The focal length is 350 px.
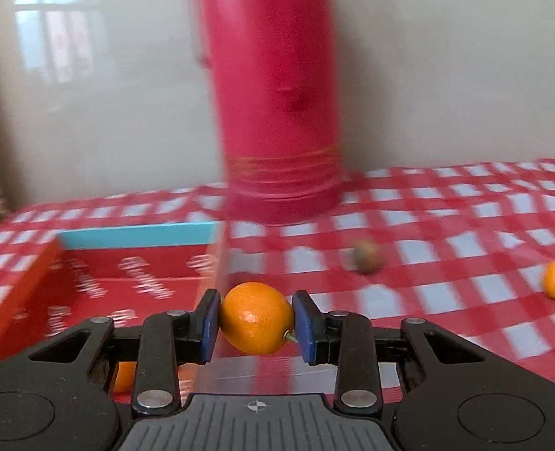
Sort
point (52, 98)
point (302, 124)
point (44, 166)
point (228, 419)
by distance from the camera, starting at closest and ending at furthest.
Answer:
point (228, 419)
point (302, 124)
point (52, 98)
point (44, 166)

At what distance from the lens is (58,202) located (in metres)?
0.496

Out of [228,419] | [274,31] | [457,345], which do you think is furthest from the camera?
[274,31]

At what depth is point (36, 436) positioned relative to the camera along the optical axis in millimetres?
41

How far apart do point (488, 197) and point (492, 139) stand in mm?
171

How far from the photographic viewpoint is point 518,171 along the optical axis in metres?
0.444

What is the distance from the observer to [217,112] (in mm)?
361

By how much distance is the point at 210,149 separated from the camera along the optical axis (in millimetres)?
499

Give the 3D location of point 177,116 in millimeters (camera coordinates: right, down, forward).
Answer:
(-145, -159, 475)

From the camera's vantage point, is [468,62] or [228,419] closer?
[228,419]

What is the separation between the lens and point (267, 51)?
0.290 metres

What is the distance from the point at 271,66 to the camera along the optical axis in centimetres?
29.8

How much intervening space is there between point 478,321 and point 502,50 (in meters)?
0.432

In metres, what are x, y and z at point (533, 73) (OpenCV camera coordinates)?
(0.430, -0.245, 0.418)

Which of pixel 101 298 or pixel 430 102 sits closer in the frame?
pixel 101 298

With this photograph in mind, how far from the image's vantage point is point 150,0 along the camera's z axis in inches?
15.29

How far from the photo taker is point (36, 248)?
37.8 cm

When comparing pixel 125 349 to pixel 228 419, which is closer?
pixel 228 419

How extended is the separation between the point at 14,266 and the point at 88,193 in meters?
0.222

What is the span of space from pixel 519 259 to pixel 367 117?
0.291 m

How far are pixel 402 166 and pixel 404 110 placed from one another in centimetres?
8.7

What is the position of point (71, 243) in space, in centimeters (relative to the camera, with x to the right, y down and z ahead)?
(-19.8, 1.9, 29.5)

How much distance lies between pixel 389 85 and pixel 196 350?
0.462m
